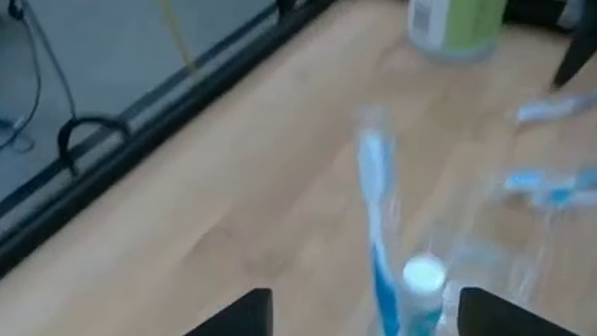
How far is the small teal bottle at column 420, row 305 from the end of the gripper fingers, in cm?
approx. 15.9 cm
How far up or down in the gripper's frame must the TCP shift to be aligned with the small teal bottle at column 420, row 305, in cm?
down by 7.7 cm
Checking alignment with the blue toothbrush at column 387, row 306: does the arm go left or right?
right
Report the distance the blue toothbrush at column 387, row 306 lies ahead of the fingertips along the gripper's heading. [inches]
approx. 5.2 in
